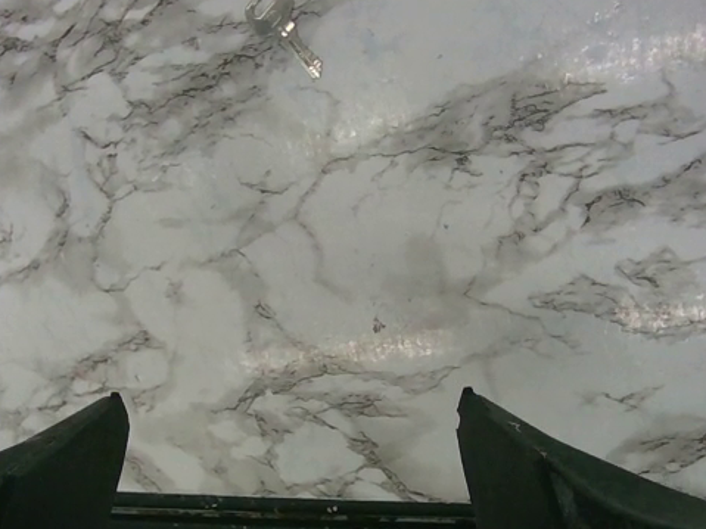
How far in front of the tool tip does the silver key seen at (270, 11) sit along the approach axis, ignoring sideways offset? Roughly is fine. About 0.24 meters.
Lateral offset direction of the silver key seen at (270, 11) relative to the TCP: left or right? Left.
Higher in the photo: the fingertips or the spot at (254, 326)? The spot at (254, 326).
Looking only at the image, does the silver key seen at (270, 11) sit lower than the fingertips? No.
